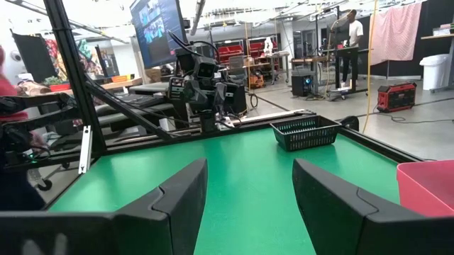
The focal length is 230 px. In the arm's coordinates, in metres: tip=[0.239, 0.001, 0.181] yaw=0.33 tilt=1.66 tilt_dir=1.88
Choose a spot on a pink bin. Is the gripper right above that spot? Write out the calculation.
Pink bin: at (424, 177)
Going straight down, the gripper lands: below the picture
Error right in the picture: about 0.260 m
Error up in the picture: about 0.203 m
Picture right, in the arm's axes = (cos(yaw), sin(yaw)) = (cos(0.33), sin(0.33)) = (0.946, 0.324)
Picture up, in the arm's axes = (-sin(yaw), cos(yaw)) = (-0.324, 0.946)
Move = error right * picture right + error up * picture up = 0.260 * (0.946, 0.324) + 0.203 * (-0.324, 0.946) = (0.180, 0.276) m
Goal = tip + move = (0.239, 0.001) + (0.180, 0.276) = (0.419, 0.277) m
Distance to move = sqrt(0.180^2 + 0.276^2) = 0.330 m
Lined up (within 0.02 m)? 0.330 >= 0.02, so no
